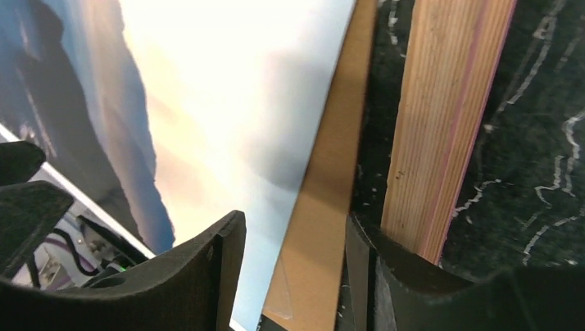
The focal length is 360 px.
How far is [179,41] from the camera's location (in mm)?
163

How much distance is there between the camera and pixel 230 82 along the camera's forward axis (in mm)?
155

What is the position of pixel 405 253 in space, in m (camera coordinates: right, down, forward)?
(0.031, 0.024, 0.094)

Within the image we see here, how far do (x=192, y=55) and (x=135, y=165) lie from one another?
0.390ft

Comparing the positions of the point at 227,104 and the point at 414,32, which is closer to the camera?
the point at 414,32

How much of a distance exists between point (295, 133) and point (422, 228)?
0.204 feet

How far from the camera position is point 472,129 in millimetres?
101

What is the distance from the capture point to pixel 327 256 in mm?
175

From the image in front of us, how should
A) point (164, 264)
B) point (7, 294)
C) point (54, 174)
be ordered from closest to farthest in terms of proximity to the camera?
1. point (7, 294)
2. point (164, 264)
3. point (54, 174)

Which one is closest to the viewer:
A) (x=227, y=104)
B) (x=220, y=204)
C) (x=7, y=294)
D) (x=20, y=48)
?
(x=7, y=294)

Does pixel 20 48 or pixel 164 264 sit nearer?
pixel 164 264

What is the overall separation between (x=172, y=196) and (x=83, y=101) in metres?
0.090

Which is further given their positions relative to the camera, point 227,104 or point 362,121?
point 227,104

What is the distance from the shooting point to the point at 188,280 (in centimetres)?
8.1

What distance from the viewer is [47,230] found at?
0.418 feet

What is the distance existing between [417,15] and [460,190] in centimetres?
5.9

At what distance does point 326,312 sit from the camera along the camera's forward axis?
0.652 ft

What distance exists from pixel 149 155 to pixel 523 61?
0.207 metres

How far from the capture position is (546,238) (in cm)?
10.9

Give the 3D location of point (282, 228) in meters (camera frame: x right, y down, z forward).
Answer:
(-0.005, 0.033, 0.184)

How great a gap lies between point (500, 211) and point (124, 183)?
10.00 inches

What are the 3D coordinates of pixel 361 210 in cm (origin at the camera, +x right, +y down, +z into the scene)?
(3.0, 1.9, 15.0)

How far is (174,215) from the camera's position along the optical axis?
25.2 cm
